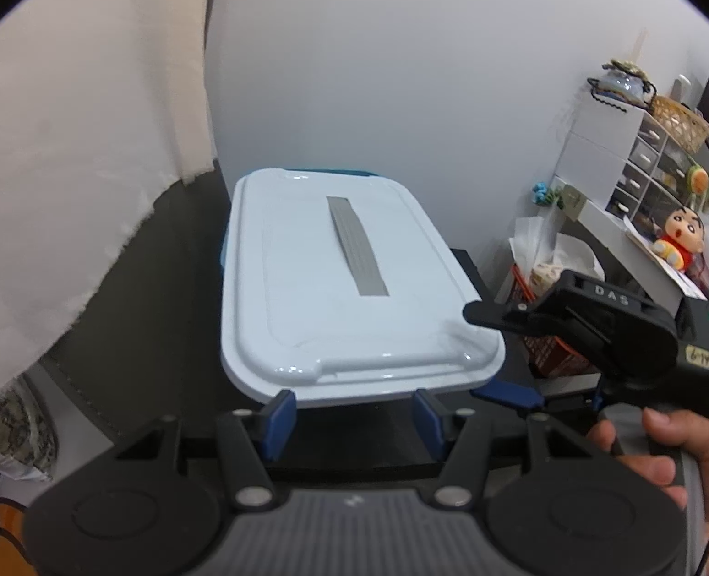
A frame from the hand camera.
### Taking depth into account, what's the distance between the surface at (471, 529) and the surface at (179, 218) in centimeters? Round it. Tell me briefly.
Going straight from the surface at (471, 529) to the surface at (179, 218) covers 34 centimeters.

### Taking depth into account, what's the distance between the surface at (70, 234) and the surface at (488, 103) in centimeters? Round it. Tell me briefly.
Going straight from the surface at (70, 234) to the surface at (488, 103) covers 50 centimeters.

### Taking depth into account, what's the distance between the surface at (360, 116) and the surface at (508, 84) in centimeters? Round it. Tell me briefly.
Going straight from the surface at (360, 116) to the surface at (508, 84) covers 21 centimeters.

